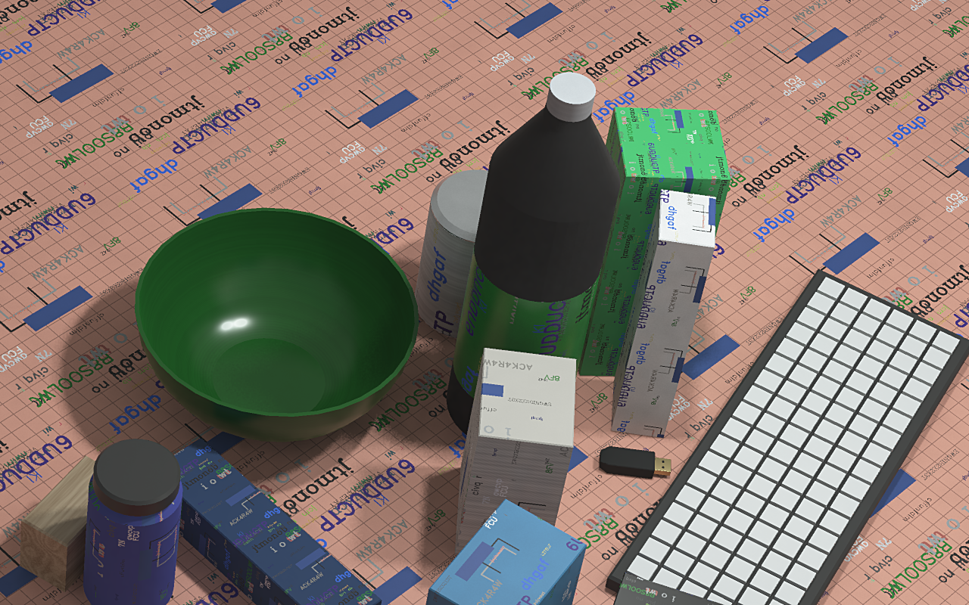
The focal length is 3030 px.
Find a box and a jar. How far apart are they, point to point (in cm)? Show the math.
Box: at (663, 312), depth ≈ 207.9 cm
Jar: at (132, 525), depth ≈ 192.2 cm
Difference across the image ≈ 37.1 cm
Depth difference = 207.9 - 192.2 = 15.7 cm
Total distance = sqrt(difference across the image^2 + depth difference^2) = sqrt(37.1^2 + 15.7^2) = 40.3 cm
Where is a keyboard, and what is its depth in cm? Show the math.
Pixel: (799, 452)
Edges: (717, 416), (868, 518)
Size in the image = sqrt((868 - 717)^2 + (518 - 416)^2) = 182 px
Physical size ≈ 13.2 cm
Depth = focal length * physical size / size in the image = 3030 * 13.2 / 182 = 219.8 cm
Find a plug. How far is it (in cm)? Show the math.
Pixel: (633, 463)
Edges: (600, 458), (669, 467)
Size in the image = sqrt((669 - 600)^2 + (467 - 458)^2) = 70 px
Physical size ≈ 5.0 cm
Depth = focal length * physical size / size in the image = 3030 * 5.0 / 70 = 216.4 cm
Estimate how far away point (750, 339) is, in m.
2.252
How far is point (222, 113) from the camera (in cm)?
234.3
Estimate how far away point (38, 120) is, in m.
2.311
